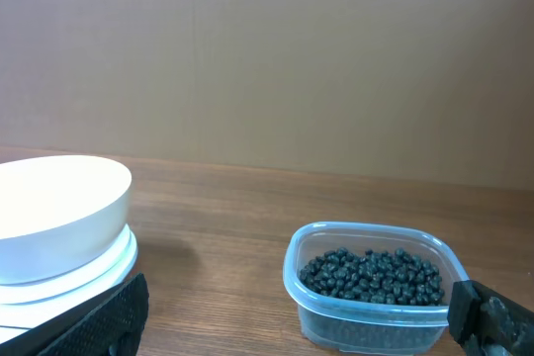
The straight-line distance between the gripper tips and the white bowl at x=60, y=194 is 15.8 in.
